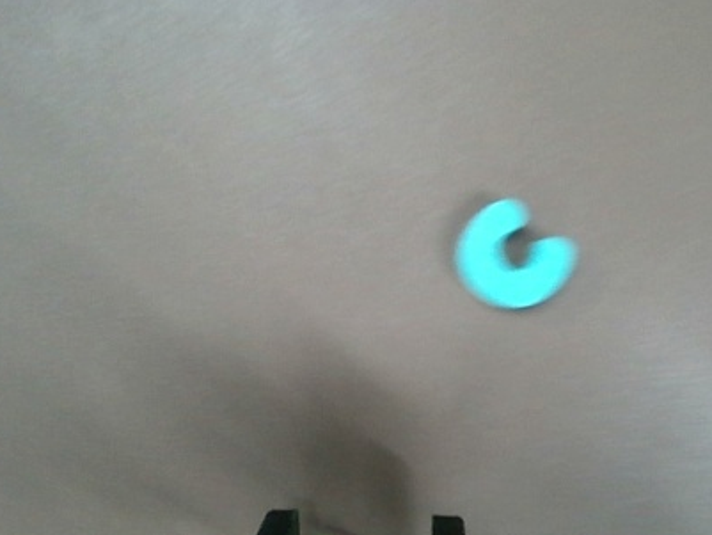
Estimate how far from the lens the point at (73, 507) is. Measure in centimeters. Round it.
17 centimeters.
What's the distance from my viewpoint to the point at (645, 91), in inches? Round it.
6 inches.
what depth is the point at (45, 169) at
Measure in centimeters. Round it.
16 centimeters.
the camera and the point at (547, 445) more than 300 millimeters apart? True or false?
False.
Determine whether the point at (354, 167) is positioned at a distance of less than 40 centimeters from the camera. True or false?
True.
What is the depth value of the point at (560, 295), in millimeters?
160 millimeters.
